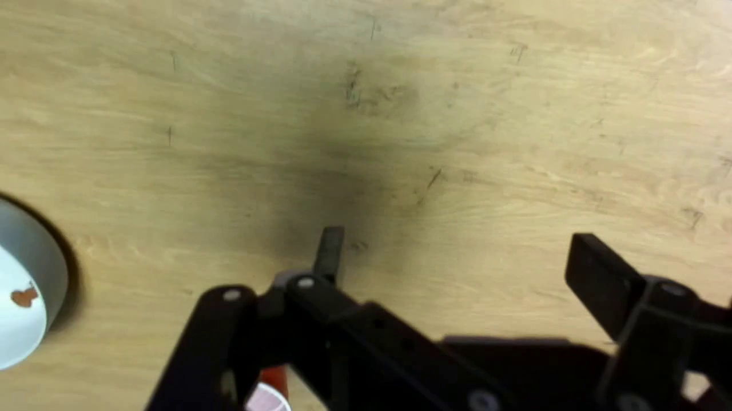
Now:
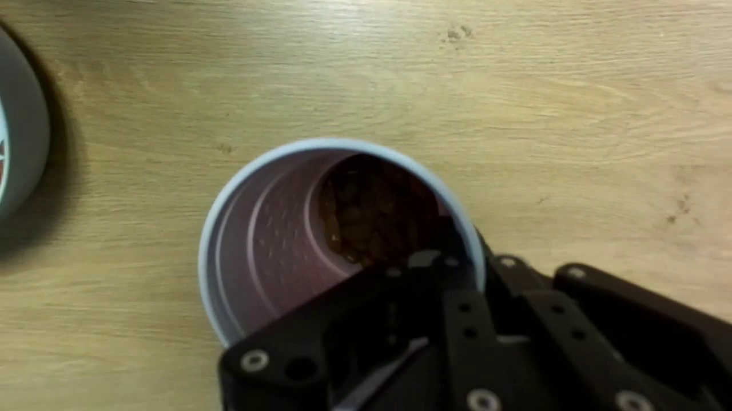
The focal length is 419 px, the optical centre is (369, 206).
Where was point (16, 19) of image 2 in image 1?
[49, 210]
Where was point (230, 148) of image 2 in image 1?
[192, 291]
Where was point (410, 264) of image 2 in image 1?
on the gripper
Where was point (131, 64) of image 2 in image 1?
[128, 241]
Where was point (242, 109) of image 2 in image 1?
[203, 271]
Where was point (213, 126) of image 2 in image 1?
[182, 278]
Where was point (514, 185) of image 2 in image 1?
hidden
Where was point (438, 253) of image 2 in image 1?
on the gripper
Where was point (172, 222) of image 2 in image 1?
[148, 326]
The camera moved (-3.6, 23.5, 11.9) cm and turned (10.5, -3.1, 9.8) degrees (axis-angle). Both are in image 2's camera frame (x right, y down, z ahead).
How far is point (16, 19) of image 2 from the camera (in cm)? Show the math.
Same point in image 1: (49, 210)
Lens distortion: small
Corrected for the turn = (49, 210) rotated by (-10.5, 3.1, -9.8) degrees = (86, 338)
Parallax in y = 338 − 19 = 319 px
Pixels from centre = 338 − 206 = 132 px
Depth = (focal length × move down − pixels from centre × move ahead) / parallax = (419 × 23.5 − 132 × 11.9) / 319 = (9846.5 − 1570.8) / 319 = 8275.7 / 319 = 25.9 cm
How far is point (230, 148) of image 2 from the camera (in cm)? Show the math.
Same point in image 1: (192, 291)
Lens distortion: small
Corrected for the turn = (192, 291) rotated by (-10.5, 3.1, -9.8) degrees = (232, 401)
Parallax in y = 401 − 148 = 253 px
Pixels from centre = 401 − 206 = 195 px
Depth = (focal length × move down − pixels from centre × move ahead) / parallax = (419 × 23.5 − 195 × 11.9) / 253 = (9846.5 − 2320.5) / 253 = 7526 / 253 = 29.7 cm
